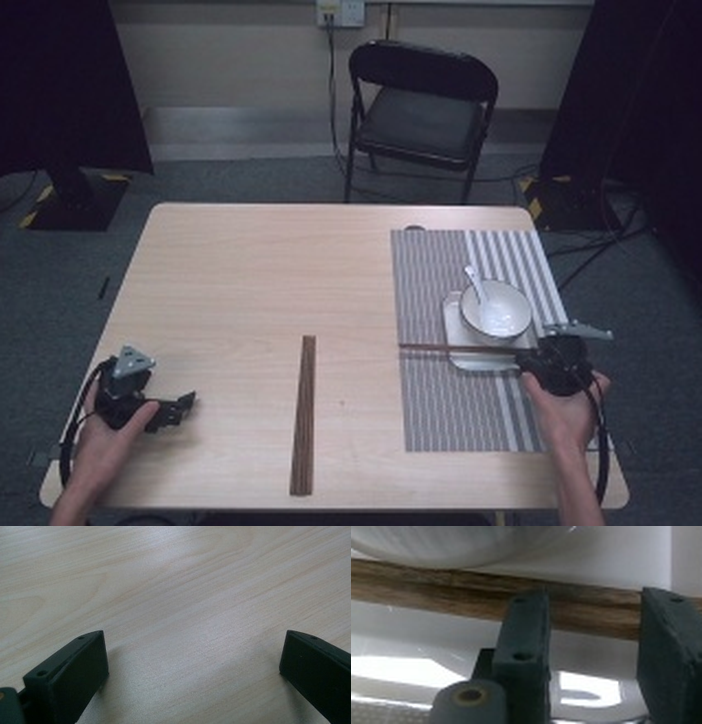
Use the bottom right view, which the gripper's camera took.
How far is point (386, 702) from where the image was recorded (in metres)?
0.130

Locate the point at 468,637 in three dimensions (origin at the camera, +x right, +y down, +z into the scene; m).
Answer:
(-0.018, 0.004, 0.140)

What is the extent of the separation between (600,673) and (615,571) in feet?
0.113

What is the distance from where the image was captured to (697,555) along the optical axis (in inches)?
5.07

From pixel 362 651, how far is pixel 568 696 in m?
0.066

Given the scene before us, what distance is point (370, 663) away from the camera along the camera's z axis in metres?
0.141

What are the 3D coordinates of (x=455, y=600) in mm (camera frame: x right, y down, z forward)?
(-18, -7, 118)

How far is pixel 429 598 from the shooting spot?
133mm

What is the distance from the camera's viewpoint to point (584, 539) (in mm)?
149

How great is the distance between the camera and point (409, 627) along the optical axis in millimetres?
144

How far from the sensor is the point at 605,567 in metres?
0.143

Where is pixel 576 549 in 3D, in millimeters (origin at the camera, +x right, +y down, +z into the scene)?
(17, -25, 147)

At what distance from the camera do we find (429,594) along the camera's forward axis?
0.132 metres

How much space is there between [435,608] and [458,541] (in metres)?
0.039

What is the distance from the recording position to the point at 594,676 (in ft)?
0.430

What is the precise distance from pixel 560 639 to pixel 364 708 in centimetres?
6.2
